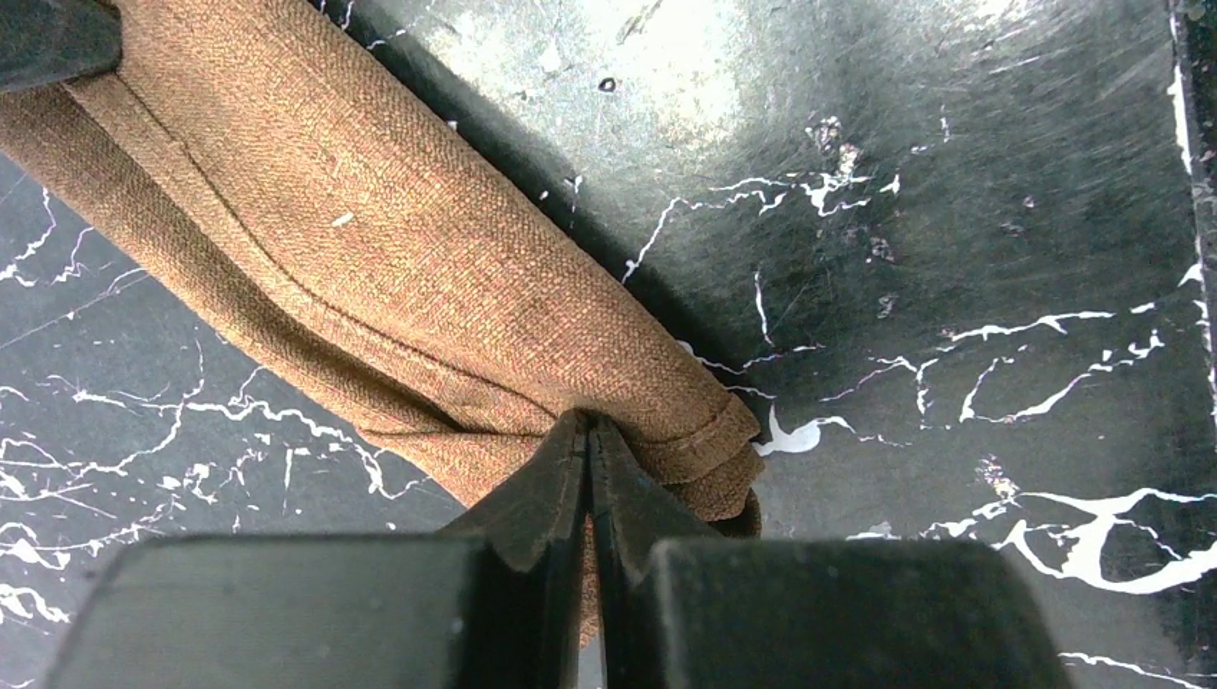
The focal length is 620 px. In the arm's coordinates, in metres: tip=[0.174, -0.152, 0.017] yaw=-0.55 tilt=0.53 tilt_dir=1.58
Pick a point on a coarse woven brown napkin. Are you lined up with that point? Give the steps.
Coarse woven brown napkin: at (247, 157)
Spot straight below the gripper: (597, 406)
Offset right in the image ≈ -0.080 m
Offset up in the image ≈ 0.059 m
Image right, in the arm's axes = (cos(yaw), sin(yaw)) = (cos(-0.55), sin(-0.55)) = (0.853, -0.523)
Image up, in the arm's axes = (-sin(yaw), cos(yaw)) = (0.523, 0.853)
Move = offset right · image right + offset up · image up = -0.080 · (0.853, -0.523) + 0.059 · (0.523, 0.853) = (-0.037, 0.092) m
Target = tip + move = (0.174, -0.152) + (-0.037, 0.092) = (0.137, -0.060) m
Length of the move = √((-0.037)² + 0.092²) = 0.099 m
Lined up (within 0.02 m)? 0.099 ≥ 0.02, so no
